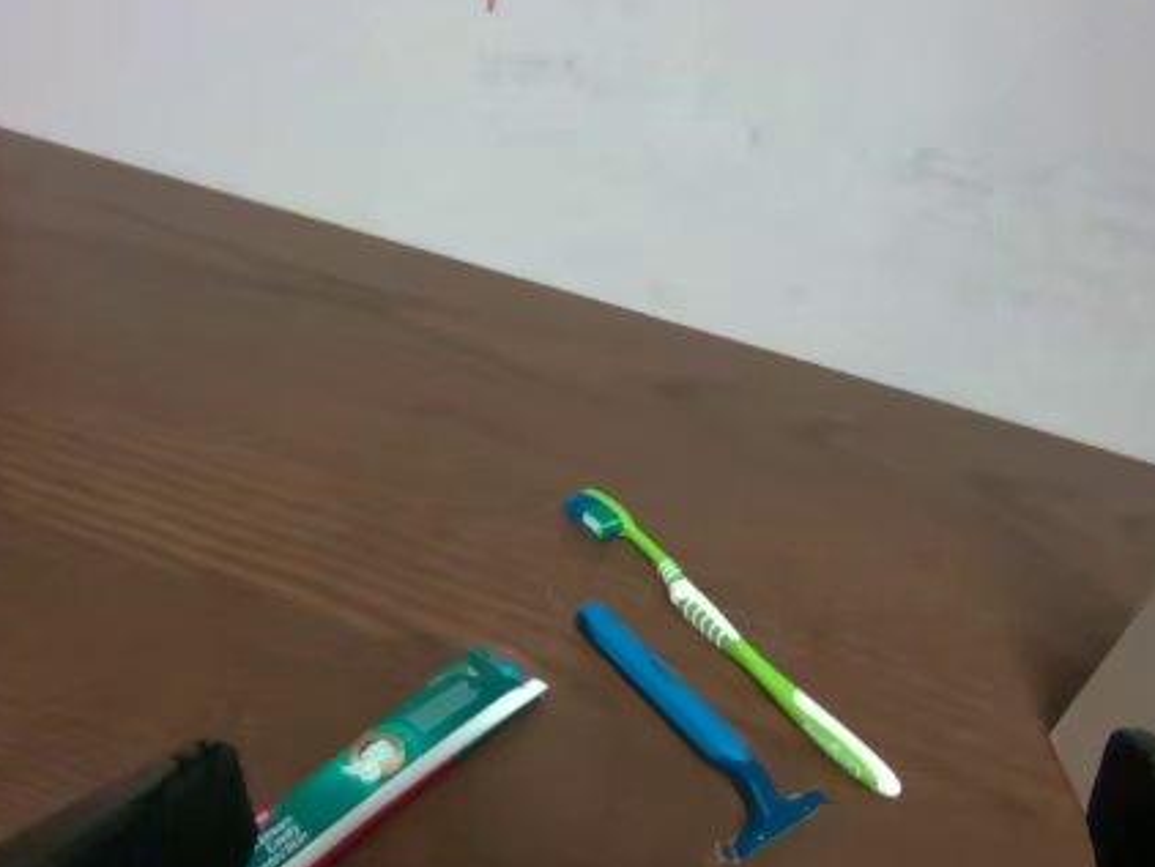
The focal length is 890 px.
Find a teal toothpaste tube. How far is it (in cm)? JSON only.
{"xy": [483, 693], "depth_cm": 29.5}
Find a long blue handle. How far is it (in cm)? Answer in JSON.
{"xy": [622, 646], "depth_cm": 33.0}
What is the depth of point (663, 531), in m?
0.41
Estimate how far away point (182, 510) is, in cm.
35.0
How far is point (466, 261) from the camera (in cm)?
61.9
